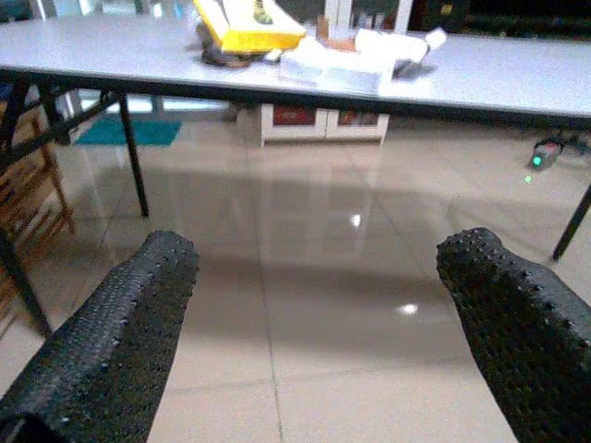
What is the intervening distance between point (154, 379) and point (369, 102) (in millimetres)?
474

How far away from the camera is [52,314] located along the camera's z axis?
0.997 metres

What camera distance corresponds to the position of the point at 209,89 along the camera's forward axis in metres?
0.500

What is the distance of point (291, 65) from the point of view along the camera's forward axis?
51.0 centimetres

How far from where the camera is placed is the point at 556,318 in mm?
64

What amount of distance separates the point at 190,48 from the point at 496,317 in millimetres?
723

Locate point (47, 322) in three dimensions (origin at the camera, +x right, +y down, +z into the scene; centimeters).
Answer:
(-61.0, 26.3, 91.5)

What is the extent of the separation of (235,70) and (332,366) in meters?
0.709

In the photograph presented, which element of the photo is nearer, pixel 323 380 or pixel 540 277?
pixel 540 277

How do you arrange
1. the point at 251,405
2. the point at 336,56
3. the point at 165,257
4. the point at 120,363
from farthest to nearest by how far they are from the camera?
the point at 251,405, the point at 336,56, the point at 165,257, the point at 120,363

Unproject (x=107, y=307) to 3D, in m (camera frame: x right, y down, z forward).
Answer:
(-0.032, 0.015, 0.063)

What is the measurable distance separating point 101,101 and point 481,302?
45.53 inches

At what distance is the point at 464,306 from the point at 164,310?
69 millimetres

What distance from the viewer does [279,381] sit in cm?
87.6

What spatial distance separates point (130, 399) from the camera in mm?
62

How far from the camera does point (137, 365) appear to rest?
0.211 ft

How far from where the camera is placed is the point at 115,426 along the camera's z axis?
6.0 centimetres

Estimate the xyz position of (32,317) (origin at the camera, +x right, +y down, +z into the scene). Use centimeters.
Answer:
(-62.7, 24.4, 88.8)

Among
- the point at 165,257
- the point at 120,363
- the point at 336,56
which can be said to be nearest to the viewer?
the point at 120,363

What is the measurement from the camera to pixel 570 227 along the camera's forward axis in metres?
1.191

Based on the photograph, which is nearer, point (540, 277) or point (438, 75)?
point (540, 277)

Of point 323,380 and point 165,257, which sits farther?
point 323,380

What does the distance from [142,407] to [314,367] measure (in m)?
0.908
